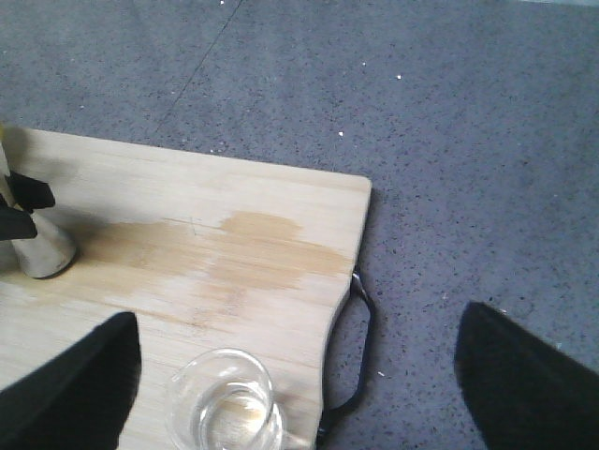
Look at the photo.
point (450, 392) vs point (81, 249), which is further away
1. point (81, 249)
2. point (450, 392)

1. point (81, 249)

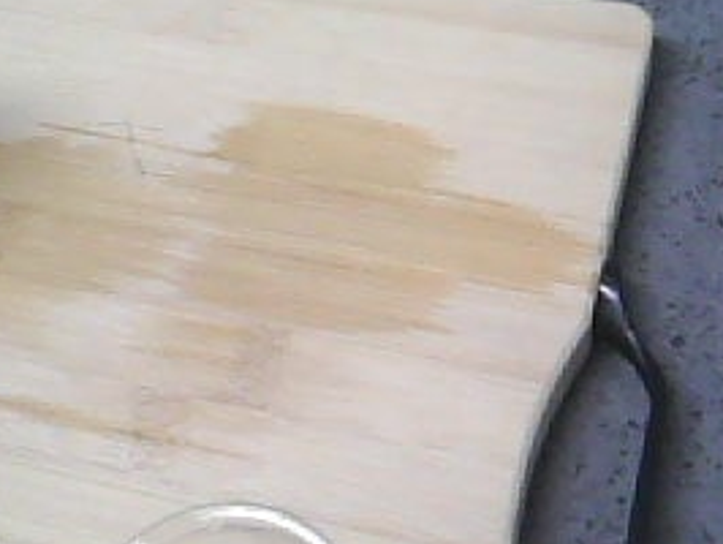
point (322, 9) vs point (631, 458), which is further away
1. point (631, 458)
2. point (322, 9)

2. point (322, 9)

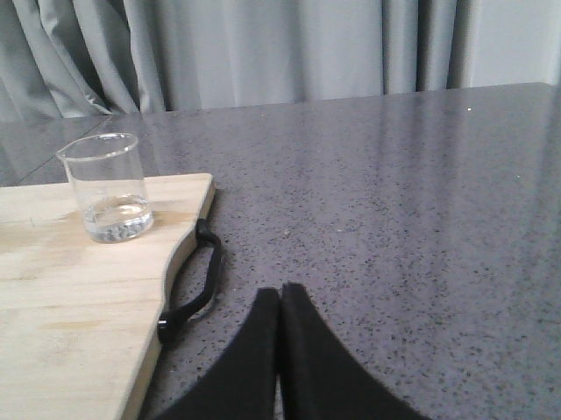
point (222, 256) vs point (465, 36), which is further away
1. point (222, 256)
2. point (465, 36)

2. point (465, 36)

